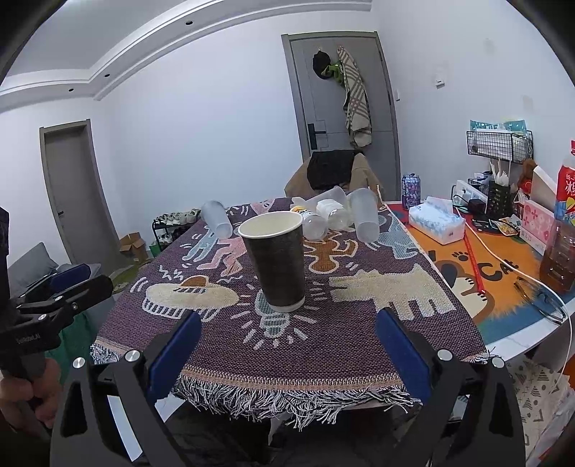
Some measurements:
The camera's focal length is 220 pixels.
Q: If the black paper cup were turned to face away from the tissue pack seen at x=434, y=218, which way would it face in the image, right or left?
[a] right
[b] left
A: [b] left
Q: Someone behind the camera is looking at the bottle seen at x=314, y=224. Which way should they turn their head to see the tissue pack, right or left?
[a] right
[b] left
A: [a] right
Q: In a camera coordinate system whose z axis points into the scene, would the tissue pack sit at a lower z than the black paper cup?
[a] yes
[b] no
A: [b] no
